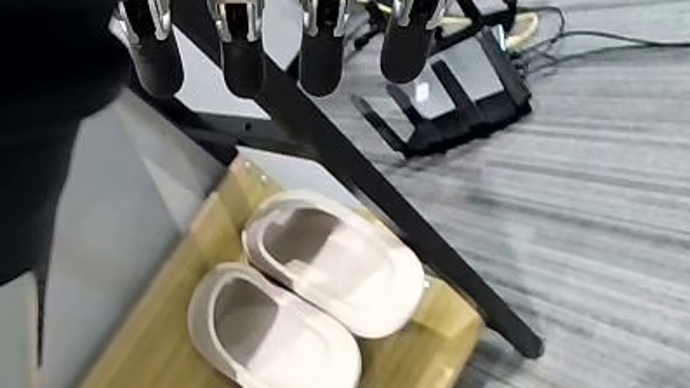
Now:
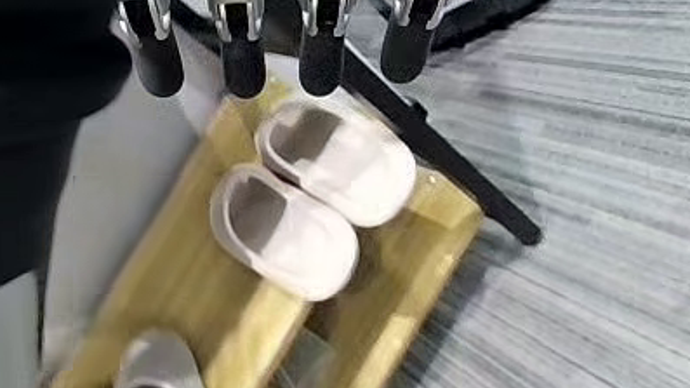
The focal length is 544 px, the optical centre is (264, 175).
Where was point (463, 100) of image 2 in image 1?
[449, 203]
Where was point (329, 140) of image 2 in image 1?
[326, 241]
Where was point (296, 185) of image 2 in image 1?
[288, 288]
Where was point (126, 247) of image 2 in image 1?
[90, 351]
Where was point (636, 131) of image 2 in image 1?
[631, 242]
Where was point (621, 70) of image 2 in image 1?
[608, 181]
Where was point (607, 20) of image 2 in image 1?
[588, 132]
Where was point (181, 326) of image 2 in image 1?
out of view
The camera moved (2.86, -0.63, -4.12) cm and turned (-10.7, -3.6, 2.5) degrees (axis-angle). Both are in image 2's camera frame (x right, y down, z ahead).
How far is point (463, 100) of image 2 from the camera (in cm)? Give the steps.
Same point in image 1: (449, 203)
Lens distortion: small
With the camera's turn undone = (449, 203) rotated by (10.7, 3.6, -2.5) degrees = (489, 91)
Parallax in x = 489 - 463 = 26 px
Pixels from centre = 489 - 264 = 225 px
Depth = (focal length * move right - pixels from centre * move ahead) / parallax = (544 * 2.86 - 225 * (-4.12)) / 26 = (1555.84 - (-927)) / 26 = 2482.84 / 26 = 95.5 cm
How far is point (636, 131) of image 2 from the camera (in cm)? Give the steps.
Same point in image 1: (631, 242)
Lens distortion: small
With the camera's turn undone = (631, 242) rotated by (10.7, 3.6, -2.5) degrees = (682, 123)
Parallax in x = 682 - 636 = 46 px
Pixels from centre = 682 - 264 = 418 px
Depth = (focal length * move right - pixels from centre * move ahead) / parallax = (544 * 2.86 - 418 * (-4.12)) / 46 = (1555.84 - (-1722.16)) / 46 = 3278 / 46 = 71.3 cm
